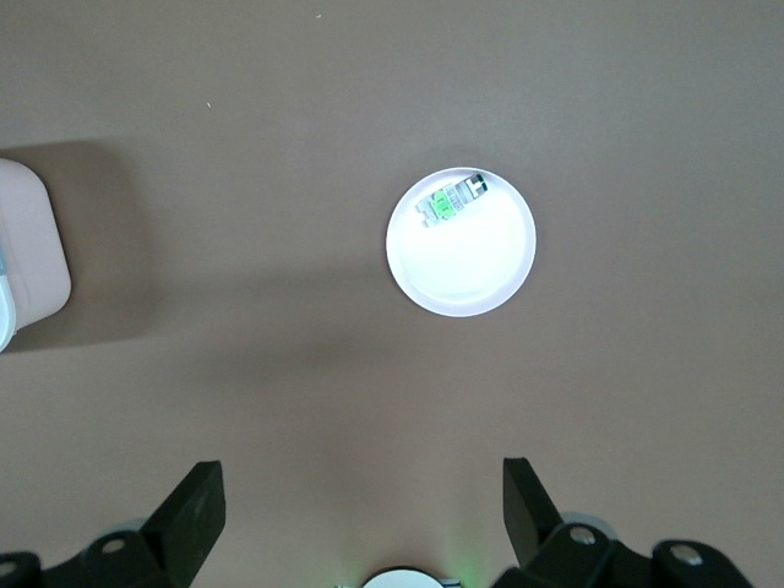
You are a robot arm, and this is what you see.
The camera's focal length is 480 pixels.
<question>I need the small green-and-silver switch at the box at 27,251. Do I move it left or right in the picture?</question>
<answer>left</answer>
<question>Compared with the white plate at 462,263, is the box at 27,251 further right or left in the photo?</question>
<answer>left</answer>
<question>The white plate at 462,263 wider than 40 centimetres?</question>
<answer>no</answer>
